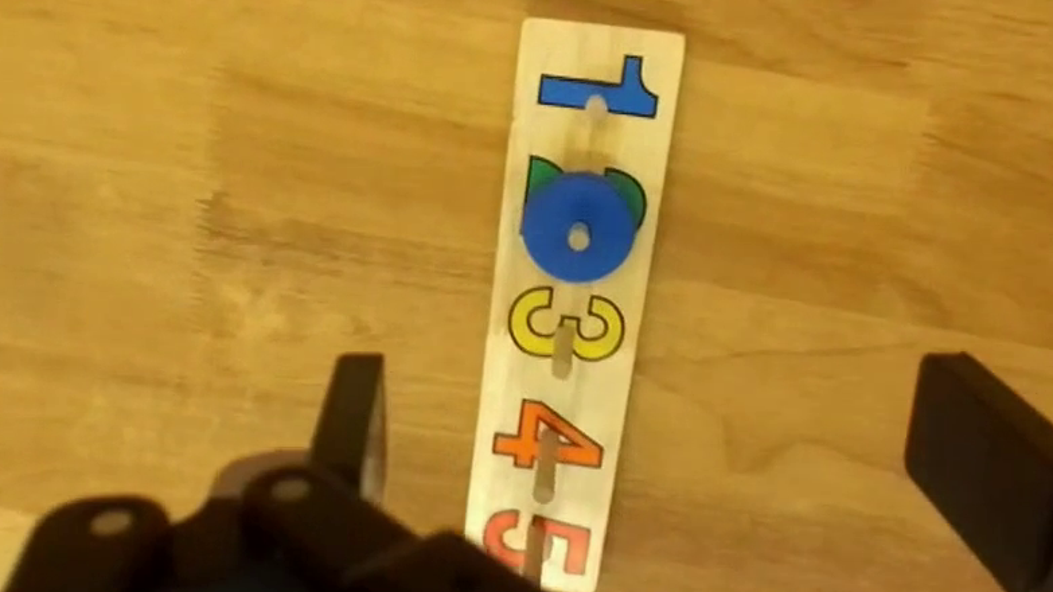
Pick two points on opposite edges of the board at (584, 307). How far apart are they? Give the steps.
True size ≈ 5.5 cm
Endpoints: (491, 295), (643, 316)
Size in pixels = √((643 − 491)² + (316 − 295)²) = 153 px
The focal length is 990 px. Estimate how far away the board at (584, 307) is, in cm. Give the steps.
Distance from the camera = focal length × true size / size in pixels = 990 × 5.5 / 153 = 35.6 cm
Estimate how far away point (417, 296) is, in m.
0.365
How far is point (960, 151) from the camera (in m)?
0.328
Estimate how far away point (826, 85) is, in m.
0.326
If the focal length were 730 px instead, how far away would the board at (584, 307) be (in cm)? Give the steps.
Distance from the camera = focal length × true size / size in pixels = 730 × 5.5 / 153 = 26.2 cm
